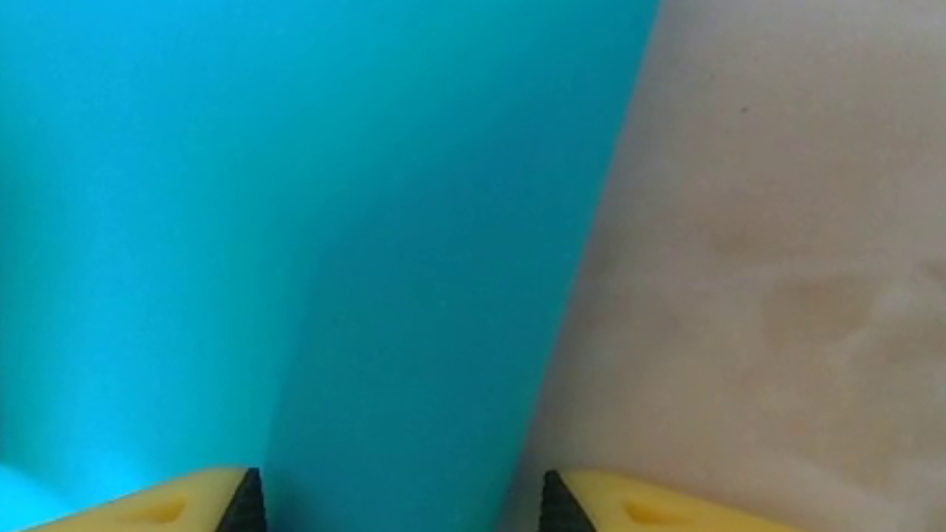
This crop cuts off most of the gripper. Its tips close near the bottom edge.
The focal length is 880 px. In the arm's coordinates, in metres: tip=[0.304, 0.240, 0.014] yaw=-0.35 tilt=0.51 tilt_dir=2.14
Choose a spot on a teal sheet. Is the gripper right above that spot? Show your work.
Teal sheet: at (284, 25)
Where the gripper would land: (407, 509)
Error right in the image ~ -0.013 m
Error up in the image ~ 0.052 m
Image right, in the arm's axes = (cos(yaw), sin(yaw)) = (cos(-0.35), sin(-0.35)) = (0.939, -0.343)
Image up, in the arm's axes = (-sin(yaw), cos(yaw)) = (0.343, 0.939)
Move = error right * image right + error up * image up = -0.013 * (0.939, -0.343) + 0.052 * (0.343, 0.939) = (0.006, 0.053) m
New position = tip + move = (0.304, 0.240) + (0.006, 0.053) = (0.310, 0.293) m
Distance to move = sqrt(0.006**2 + 0.053**2) = 0.053 m
Lined up (within 0.02 m)? 0.053 >= 0.02, so no
